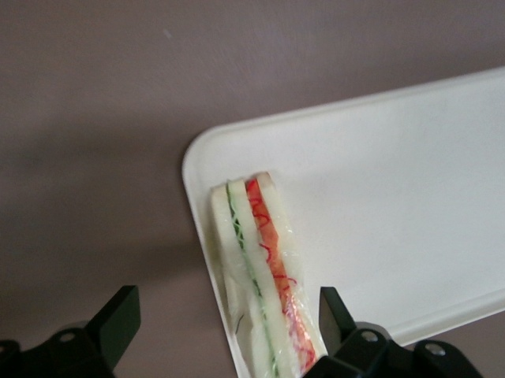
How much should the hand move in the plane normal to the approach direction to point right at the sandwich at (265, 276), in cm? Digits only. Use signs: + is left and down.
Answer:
-2.1, 2.1
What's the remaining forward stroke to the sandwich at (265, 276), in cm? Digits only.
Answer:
6.5
